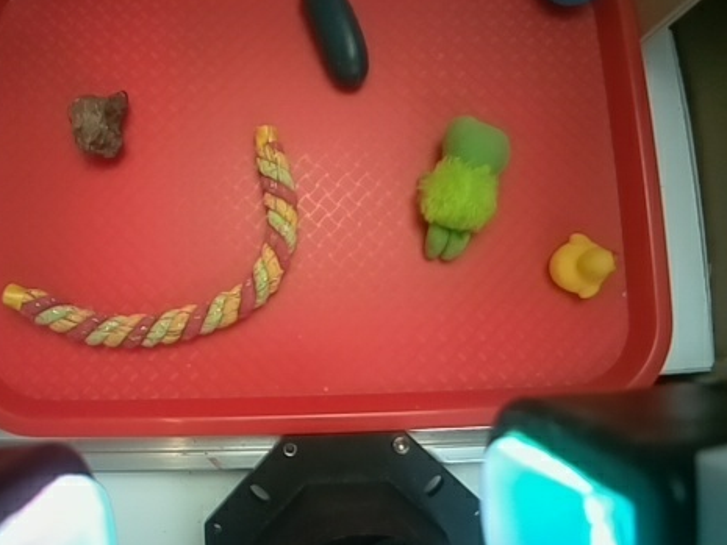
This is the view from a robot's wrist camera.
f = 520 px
**Please compute the straight-line distance between the surface at [557, 158] and the rock @ [99, 124].**
That's roughly 26.5 cm.

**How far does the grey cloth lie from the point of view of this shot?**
I don't see any grey cloth in this image.

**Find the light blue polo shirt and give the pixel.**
I can't spot any light blue polo shirt.

**Taking depth into account, what's the distance between the surface at [110, 75] and the surface at [360, 309]?**
Close to 20.3 cm.

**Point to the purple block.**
I can't spot any purple block.

